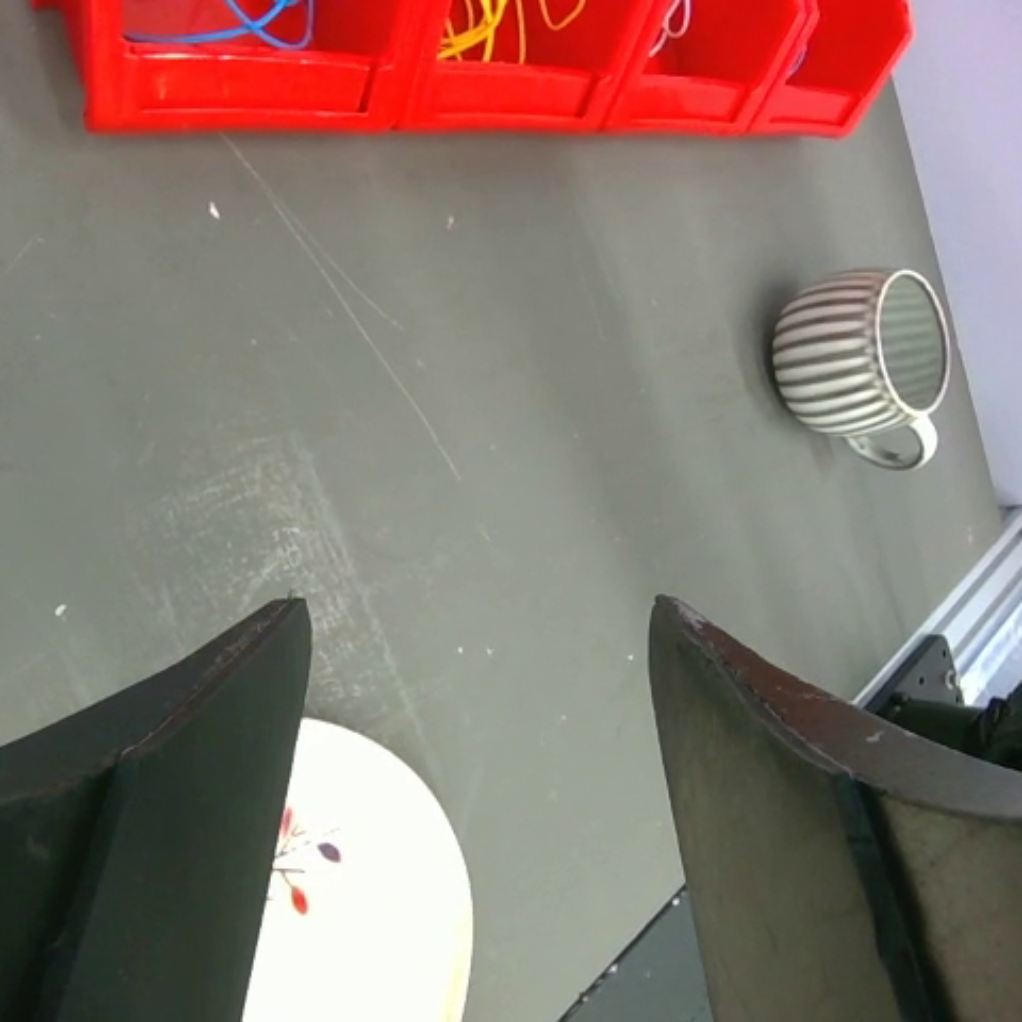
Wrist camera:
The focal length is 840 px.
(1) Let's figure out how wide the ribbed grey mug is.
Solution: 11.1 cm
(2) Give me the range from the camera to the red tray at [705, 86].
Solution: 42.8 cm
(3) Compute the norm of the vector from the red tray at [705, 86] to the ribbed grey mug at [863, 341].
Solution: 16.4 cm
